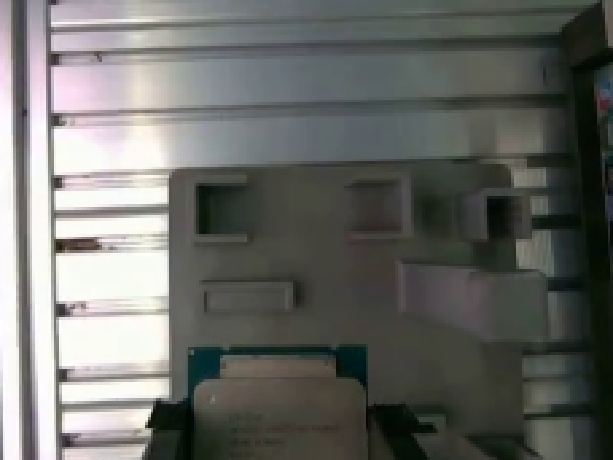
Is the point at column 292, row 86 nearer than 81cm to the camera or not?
Yes.
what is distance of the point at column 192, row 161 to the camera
Roughly 38.4cm.
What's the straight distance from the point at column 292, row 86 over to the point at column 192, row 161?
Roughly 8.0cm.
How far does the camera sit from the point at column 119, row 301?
Roughly 37.9cm.
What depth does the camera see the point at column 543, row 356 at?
Roughly 41.3cm.
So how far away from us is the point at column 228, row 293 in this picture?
Roughly 36.9cm.
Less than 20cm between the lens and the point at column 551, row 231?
No.
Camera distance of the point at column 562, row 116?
Roughly 41.7cm.
